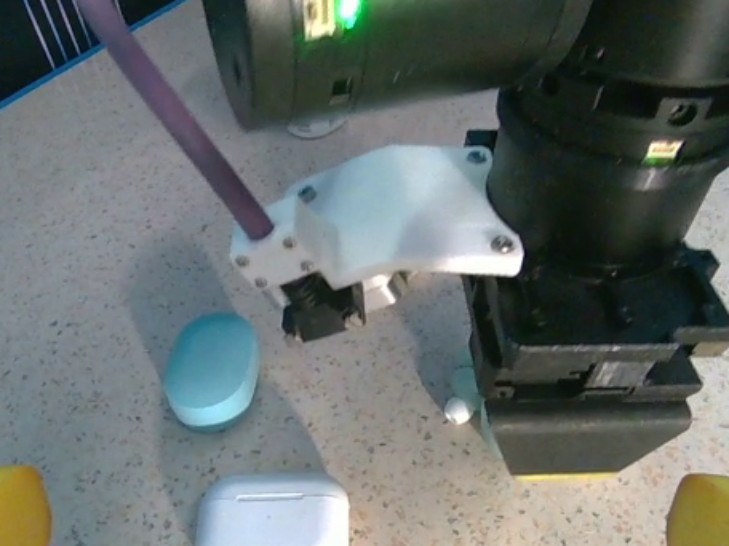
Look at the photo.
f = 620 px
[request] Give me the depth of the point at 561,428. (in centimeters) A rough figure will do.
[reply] 18 cm
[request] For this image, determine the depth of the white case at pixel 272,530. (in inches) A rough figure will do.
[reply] 9 in
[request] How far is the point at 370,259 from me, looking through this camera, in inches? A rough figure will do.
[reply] 7 in
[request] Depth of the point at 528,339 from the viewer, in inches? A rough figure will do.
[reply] 6 in
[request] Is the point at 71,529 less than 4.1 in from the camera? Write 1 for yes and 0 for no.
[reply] 0
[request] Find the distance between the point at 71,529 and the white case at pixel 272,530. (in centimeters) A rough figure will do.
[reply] 9 cm
